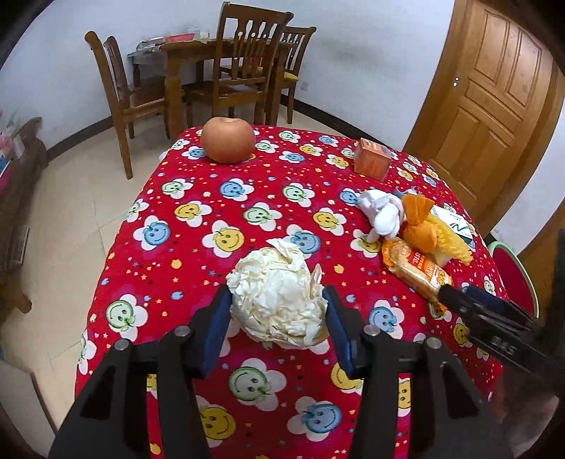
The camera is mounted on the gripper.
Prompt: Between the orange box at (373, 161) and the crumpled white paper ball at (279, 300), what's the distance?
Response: Approximately 10.7 inches.

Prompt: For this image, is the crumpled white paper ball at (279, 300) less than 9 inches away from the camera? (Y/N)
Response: Y.

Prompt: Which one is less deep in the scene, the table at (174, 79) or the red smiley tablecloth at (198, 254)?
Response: The red smiley tablecloth.

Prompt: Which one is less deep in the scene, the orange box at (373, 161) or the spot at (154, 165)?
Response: The orange box at (373, 161).

